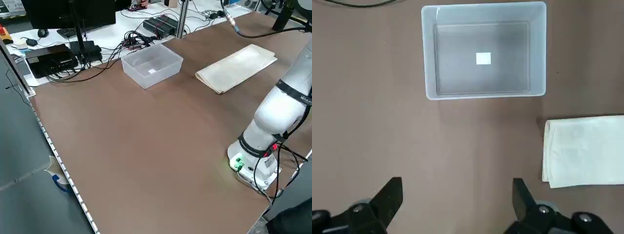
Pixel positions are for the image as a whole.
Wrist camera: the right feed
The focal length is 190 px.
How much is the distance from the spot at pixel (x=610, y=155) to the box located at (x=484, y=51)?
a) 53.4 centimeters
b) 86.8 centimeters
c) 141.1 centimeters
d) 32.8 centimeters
a)
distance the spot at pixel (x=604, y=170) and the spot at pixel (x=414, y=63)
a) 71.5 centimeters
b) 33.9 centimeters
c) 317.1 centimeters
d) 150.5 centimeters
a)
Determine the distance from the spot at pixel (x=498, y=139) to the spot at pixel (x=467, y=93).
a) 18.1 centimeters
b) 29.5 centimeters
a)
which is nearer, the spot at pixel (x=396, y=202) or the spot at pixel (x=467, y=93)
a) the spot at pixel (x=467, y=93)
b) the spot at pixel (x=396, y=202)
b)
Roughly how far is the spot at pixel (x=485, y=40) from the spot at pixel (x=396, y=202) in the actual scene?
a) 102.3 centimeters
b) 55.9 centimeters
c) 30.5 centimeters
b)
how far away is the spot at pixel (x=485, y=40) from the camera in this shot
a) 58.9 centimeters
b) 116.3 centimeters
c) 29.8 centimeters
a)
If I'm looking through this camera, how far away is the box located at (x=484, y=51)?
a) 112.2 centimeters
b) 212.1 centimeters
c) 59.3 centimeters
c)
